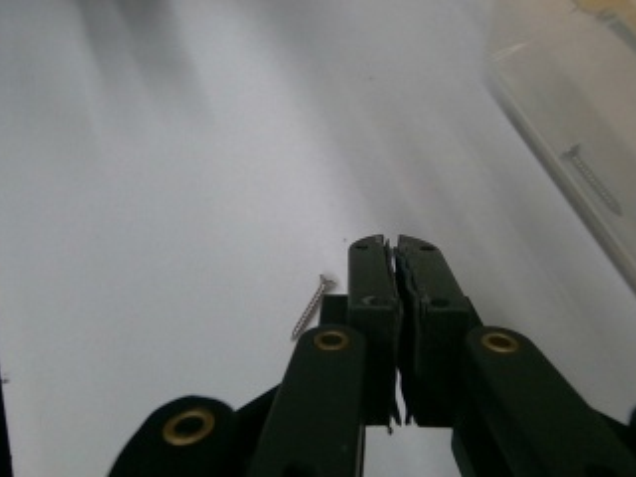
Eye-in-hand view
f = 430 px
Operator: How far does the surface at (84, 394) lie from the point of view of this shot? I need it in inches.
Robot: 6.1
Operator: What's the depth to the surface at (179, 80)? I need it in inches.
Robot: 7.8
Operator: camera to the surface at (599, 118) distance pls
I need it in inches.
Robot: 6.3
